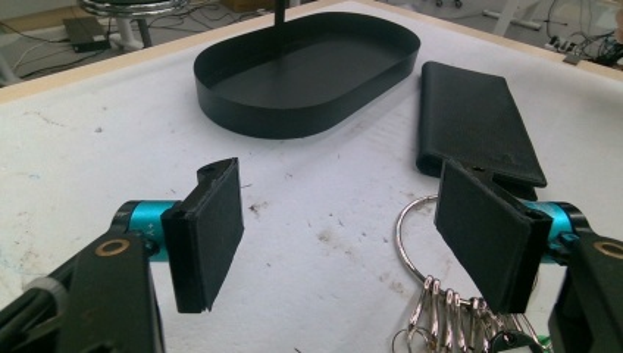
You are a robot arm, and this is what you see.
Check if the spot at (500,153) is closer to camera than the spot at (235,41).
yep

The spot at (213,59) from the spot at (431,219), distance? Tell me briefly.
Approximately 26.2 centimetres.

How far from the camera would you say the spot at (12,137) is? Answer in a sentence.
It's roughly 24.8 centimetres from the lens.

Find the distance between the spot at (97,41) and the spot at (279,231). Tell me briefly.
Around 209.7 centimetres.

